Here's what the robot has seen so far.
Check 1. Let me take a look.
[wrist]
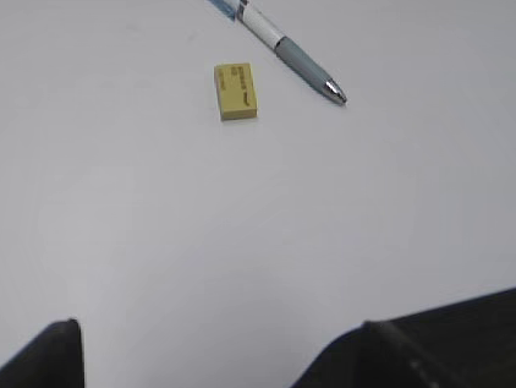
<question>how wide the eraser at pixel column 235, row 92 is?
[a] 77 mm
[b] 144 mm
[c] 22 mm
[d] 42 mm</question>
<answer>c</answer>
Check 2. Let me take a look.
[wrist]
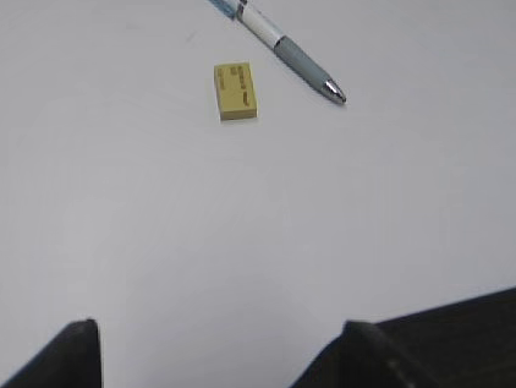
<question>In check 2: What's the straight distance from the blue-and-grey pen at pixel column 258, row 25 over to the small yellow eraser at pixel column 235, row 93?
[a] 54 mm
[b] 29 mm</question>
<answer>a</answer>
